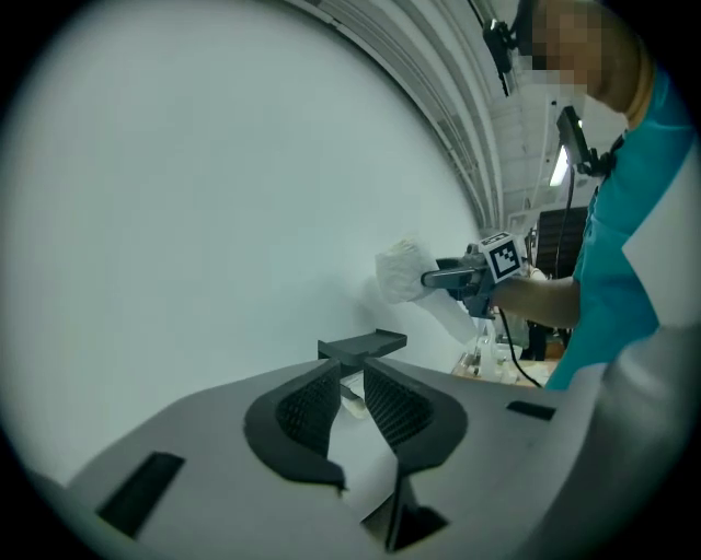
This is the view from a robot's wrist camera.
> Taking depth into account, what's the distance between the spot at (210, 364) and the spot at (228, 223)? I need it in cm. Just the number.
19.7
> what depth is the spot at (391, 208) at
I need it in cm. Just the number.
49.5
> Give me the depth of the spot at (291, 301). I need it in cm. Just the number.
26.4
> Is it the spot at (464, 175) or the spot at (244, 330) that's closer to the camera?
spot at (244, 330)
